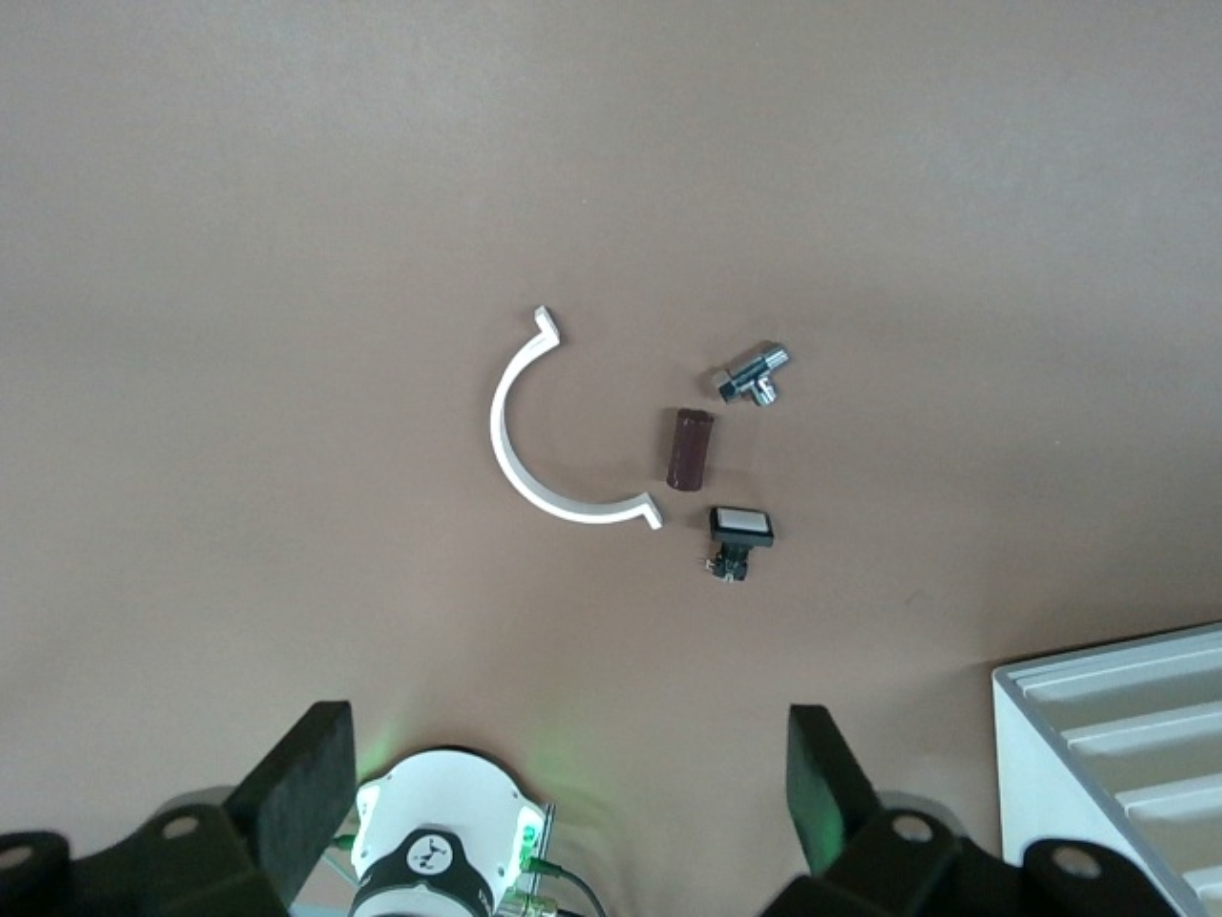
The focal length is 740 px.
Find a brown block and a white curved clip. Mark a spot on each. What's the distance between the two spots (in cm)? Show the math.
Brown block: at (688, 444), depth ≈ 57.9 cm
White curved clip: at (501, 432), depth ≈ 58.6 cm
Offset across the image ≈ 14.7 cm
Depth offset = 58.6 − 57.9 = 0.7 cm
Distance = √(offset across the image² + depth offset²) = √(14.7² + 0.7²) = 14.7 cm
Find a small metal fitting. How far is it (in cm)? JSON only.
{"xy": [753, 375], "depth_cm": 56.4}
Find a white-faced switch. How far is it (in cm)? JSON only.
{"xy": [737, 530], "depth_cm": 60.1}
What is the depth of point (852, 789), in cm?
11.7
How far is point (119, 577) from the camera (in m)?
0.656
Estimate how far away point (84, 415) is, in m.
0.599
